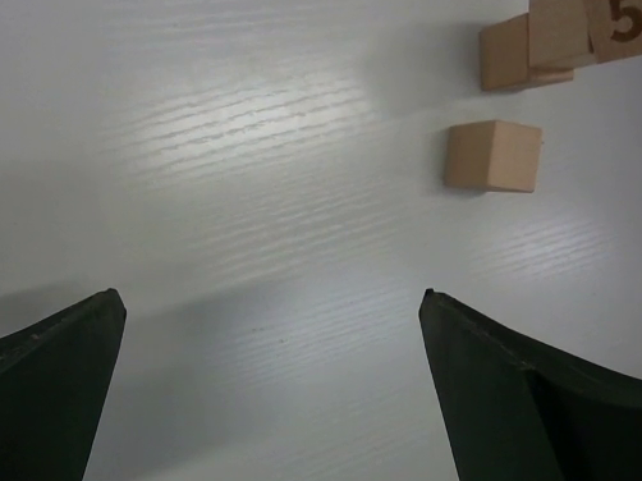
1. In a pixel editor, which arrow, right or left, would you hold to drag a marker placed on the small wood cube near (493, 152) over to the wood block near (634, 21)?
Right
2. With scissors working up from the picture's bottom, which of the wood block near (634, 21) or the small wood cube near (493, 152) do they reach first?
The small wood cube
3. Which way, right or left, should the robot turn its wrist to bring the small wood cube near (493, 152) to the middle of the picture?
Right
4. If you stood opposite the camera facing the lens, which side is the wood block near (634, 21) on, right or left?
Left
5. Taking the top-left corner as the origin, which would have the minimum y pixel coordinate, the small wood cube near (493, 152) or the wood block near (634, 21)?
The wood block
